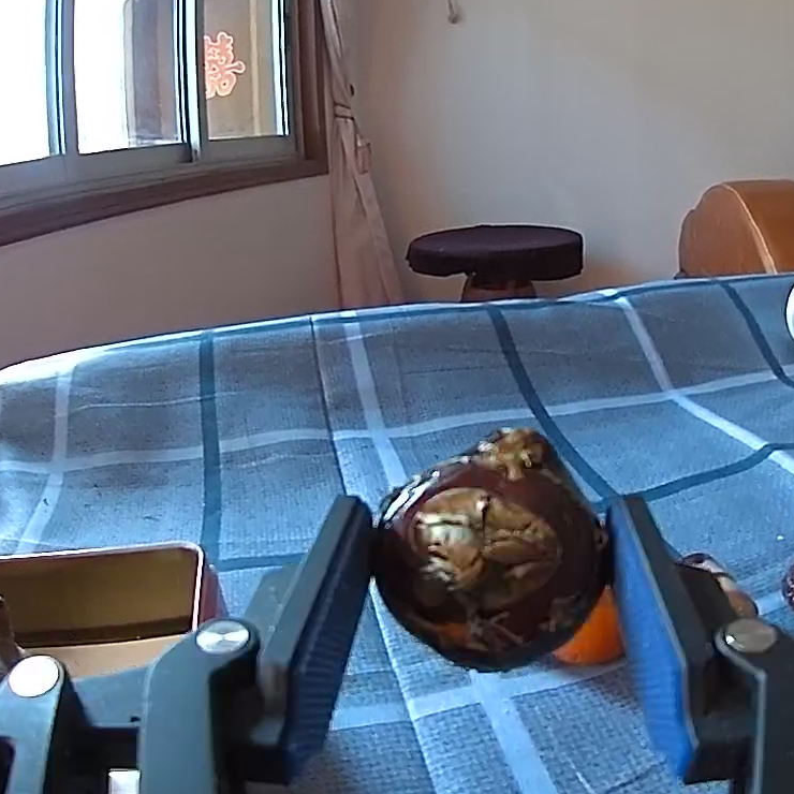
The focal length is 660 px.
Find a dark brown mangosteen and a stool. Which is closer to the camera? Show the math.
Dark brown mangosteen: at (494, 559), depth ≈ 10.3 cm
Stool: at (494, 254), depth ≈ 209.0 cm
Comparison: 10.3 < 209.0
Closer to the camera: dark brown mangosteen
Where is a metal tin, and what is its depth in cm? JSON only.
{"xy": [74, 576], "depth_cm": 20.8}
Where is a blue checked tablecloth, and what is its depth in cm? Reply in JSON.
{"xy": [396, 405], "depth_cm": 41.3}
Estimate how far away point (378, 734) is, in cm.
19.1
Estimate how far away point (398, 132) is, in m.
2.580
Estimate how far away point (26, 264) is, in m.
1.078
